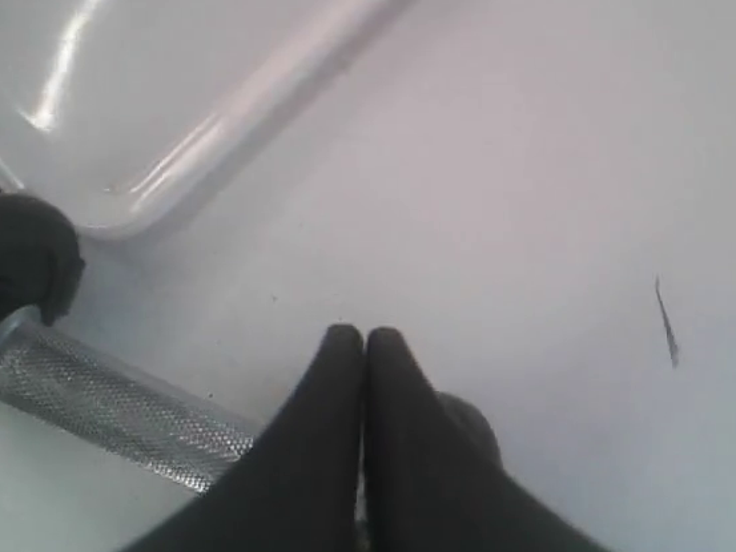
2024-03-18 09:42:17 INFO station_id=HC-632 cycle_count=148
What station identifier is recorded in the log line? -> HC-632
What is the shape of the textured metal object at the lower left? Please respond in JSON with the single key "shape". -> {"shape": "cylindrical"}
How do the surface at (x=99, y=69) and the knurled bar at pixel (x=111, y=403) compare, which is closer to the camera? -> The knurled bar at pixel (x=111, y=403).
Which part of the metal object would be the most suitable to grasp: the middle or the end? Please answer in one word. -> Middle
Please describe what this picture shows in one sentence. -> A dark two-fingered gripper is positioned over a white surface, with a knurled metal bar with a black end at the lower left and a pale, glossy container with a rounded corner at the upper left.
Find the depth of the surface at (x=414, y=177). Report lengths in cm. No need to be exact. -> Around 26 centimetres.
